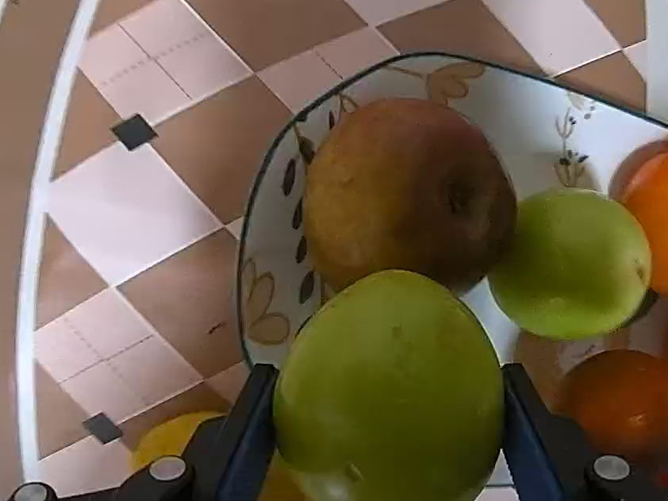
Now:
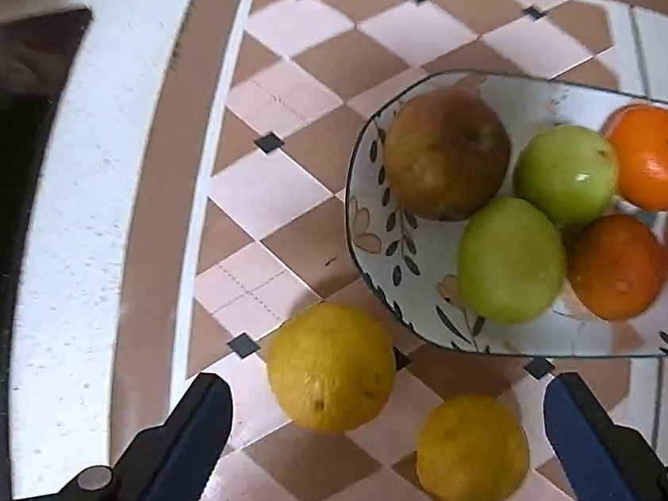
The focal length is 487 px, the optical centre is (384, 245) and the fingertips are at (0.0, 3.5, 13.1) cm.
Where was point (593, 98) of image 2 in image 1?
[618, 123]
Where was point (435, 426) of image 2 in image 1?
out of view
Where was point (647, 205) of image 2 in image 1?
[667, 294]
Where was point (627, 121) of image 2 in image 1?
[664, 179]
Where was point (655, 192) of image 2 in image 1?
out of view
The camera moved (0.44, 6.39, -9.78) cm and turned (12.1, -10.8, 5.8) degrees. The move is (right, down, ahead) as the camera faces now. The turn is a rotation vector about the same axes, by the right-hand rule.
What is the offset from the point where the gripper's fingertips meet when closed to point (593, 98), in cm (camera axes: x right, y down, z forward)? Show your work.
Same point in image 1: (618, 123)
Lens distortion: noticeable, but triangulation still works here
Corrected for the turn = (618, 123) rotated by (-12.1, 10.8, -5.8) degrees = (722, 191)
Disparity in x = 722 − 593 = 129 px
Pixels from centre = 722 − 384 = 338 px
Depth = (focal length × move right − pixels from centre × move ahead) ÷ disparity = (487 × 0.44 − 338 × (-9.78)) ÷ 129 = (214.28 − (-3305.64)) ÷ 129 = 3519.92 ÷ 129 = 27.3 cm
Right of the camera ≈ 12.9 cm
Down from the camera ≈ -9.1 cm
From the fingertips = (right, down, depth) − fingertips = (12.9, -9.1, 27.3) − (0.0, 3.5, 13.1) = (12.9, -12.6, 14.2) cm
Is that point where the fingertips would close? no
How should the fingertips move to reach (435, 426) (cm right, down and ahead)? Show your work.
Same point in image 1: out of view, so can't triangulate
Estimated depth ≈ 21.8 cm
Right of the camera ≈ 2.4 cm
Down from the camera ≈ 8.6 cm
From the fingertips = (right, down, depth) − fingertips = (2.4, 8.6, 21.8) − (0.0, 3.5, 13.1) = (2.4, 5.1, 8.7) cm
Is that point where the fingertips would close? no
